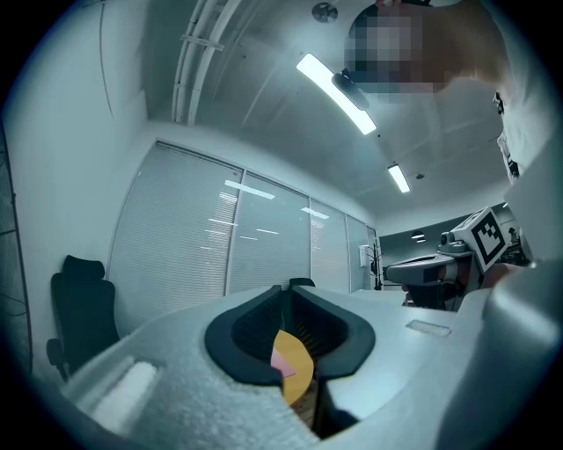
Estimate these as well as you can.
What is the direct line distance between the point at (x=288, y=164) and the point at (x=343, y=129) in m? Round it. Answer: distance from the point at (x=288, y=164) to the point at (x=343, y=129) is roughly 1.3 m
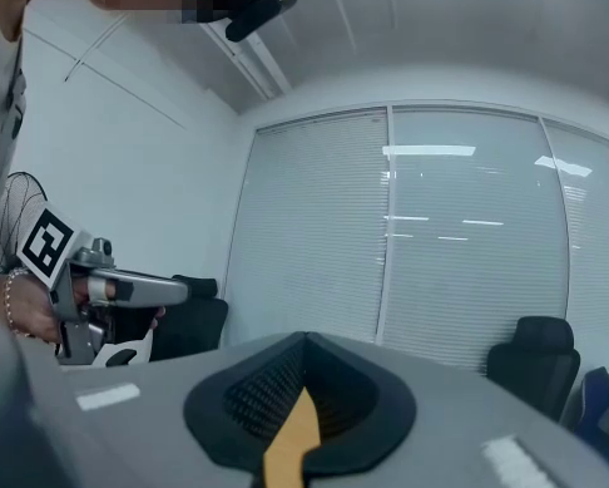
What is the direct line distance between the point at (x=216, y=94) and the point at (x=372, y=118) in m? Round it. Answer: distance from the point at (x=216, y=94) to the point at (x=372, y=118) is roughly 1.4 m
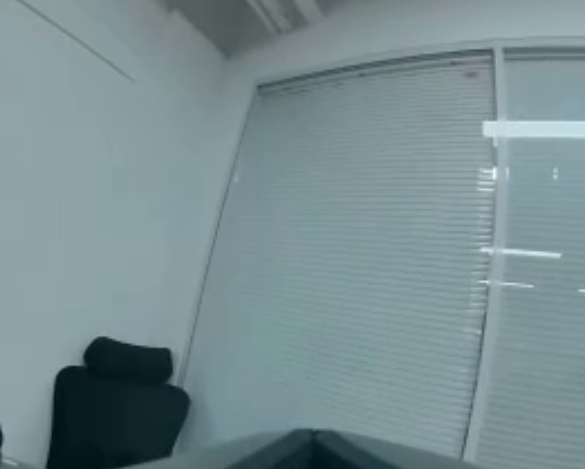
What is the direct line distance between the point at (x=550, y=274) and the point at (x=321, y=223) in m? Round it. Answer: distance from the point at (x=550, y=274) to the point at (x=321, y=223) is roughly 0.7 m
